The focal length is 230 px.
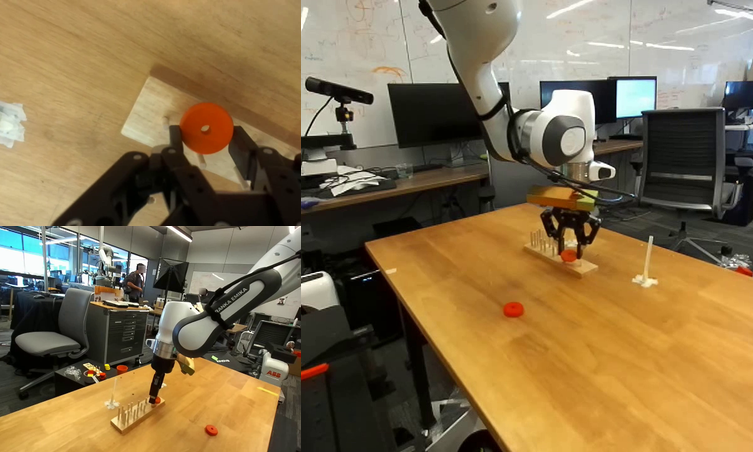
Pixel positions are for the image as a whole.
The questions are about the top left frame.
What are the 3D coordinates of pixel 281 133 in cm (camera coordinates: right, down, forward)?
(11.8, 1.8, 20.1)

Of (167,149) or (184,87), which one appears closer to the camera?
(167,149)

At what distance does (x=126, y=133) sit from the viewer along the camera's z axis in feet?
0.636

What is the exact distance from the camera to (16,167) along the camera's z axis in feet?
0.699

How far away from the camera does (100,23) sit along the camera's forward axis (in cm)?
16.5

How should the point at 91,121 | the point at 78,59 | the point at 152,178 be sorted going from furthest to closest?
the point at 91,121 → the point at 78,59 → the point at 152,178

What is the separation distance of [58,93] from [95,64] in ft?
0.128

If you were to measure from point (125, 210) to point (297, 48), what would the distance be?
16.9 centimetres

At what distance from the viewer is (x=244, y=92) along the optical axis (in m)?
0.185

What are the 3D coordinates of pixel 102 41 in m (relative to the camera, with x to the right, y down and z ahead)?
(-0.035, -0.052, 0.170)

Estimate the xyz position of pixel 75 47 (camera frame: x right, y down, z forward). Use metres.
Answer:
(-0.054, -0.048, 0.171)

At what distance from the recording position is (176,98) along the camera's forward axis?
175mm

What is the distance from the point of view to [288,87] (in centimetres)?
18.4

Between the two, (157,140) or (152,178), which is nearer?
(152,178)

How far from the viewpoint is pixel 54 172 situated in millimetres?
216

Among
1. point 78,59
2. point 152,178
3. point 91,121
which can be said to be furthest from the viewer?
point 91,121

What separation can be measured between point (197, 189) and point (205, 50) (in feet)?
0.382

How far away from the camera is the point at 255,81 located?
0.182m

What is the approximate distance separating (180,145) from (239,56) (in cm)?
9.1

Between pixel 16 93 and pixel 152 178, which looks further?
pixel 16 93

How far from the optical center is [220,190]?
0.228 meters

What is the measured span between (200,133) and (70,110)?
0.107 meters

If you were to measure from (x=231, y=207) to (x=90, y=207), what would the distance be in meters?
0.053
